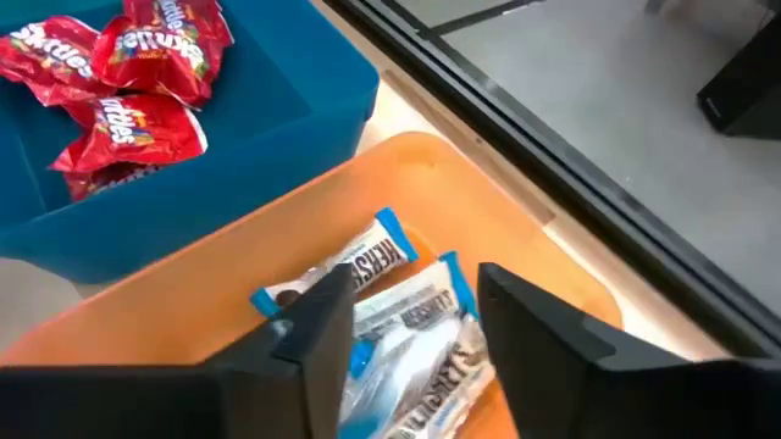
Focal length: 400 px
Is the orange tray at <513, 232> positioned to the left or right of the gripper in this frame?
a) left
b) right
b

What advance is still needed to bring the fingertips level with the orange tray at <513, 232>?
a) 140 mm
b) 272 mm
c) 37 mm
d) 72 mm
d

